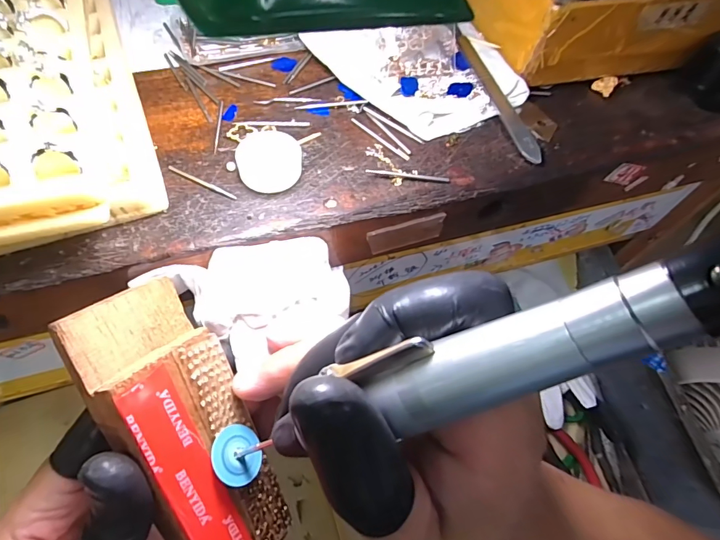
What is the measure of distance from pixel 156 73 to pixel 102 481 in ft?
0.758

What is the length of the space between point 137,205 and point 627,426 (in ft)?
1.554

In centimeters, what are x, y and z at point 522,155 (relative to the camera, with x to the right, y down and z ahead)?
(9.0, -6.4, 23.9)

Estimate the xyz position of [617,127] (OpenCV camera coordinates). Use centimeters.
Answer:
(15.2, -8.5, 25.6)

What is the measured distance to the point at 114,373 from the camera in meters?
0.148

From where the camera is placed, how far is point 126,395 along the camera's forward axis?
0.138 metres

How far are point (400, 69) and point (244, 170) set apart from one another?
12.5cm

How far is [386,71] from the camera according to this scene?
264 millimetres

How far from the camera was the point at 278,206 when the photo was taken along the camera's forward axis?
207mm

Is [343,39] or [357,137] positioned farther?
[343,39]

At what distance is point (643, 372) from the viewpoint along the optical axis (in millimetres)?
387

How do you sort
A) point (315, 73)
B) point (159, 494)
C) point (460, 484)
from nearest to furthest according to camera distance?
point (460, 484) < point (159, 494) < point (315, 73)

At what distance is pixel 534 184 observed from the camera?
0.773 feet

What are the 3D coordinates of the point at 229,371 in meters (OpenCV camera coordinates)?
(-0.056, 0.043, 0.174)

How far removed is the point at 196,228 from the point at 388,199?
9.7 centimetres

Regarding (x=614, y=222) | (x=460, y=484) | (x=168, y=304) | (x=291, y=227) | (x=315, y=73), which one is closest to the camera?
(x=460, y=484)

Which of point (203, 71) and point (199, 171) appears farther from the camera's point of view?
point (203, 71)

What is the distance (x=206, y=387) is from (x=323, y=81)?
0.639 ft

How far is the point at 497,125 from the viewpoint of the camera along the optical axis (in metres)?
0.252

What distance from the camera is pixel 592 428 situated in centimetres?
43.1

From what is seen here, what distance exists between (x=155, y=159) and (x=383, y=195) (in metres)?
0.121

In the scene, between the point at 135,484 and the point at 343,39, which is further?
the point at 343,39

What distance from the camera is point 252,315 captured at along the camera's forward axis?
18.6 centimetres
